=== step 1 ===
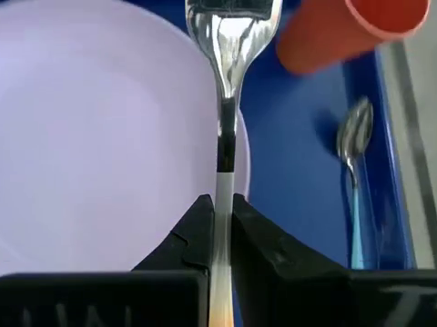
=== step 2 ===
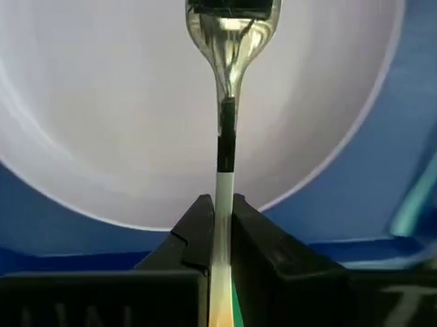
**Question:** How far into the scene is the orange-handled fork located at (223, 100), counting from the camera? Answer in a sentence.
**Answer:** Along the camera's viewing axis, the orange-handled fork located at (223, 100) is 9.0 cm out.

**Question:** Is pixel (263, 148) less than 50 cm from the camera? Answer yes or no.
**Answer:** Yes.

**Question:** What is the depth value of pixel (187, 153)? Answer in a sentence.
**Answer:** The camera sees pixel (187, 153) at a depth of 21.1 cm.

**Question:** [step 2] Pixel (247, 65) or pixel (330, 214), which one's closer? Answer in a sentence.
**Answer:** When pixel (330, 214) and pixel (247, 65) are compared by distance to the camera, the closer is pixel (247, 65).

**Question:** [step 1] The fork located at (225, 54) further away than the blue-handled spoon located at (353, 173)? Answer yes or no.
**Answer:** No.

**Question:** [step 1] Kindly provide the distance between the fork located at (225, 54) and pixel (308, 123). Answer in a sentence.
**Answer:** The vector from the fork located at (225, 54) to pixel (308, 123) has a length of 24.7 cm.

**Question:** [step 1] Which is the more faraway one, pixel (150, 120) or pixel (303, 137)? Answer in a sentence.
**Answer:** Of the two, pixel (150, 120) and pixel (303, 137), the farther is pixel (303, 137).

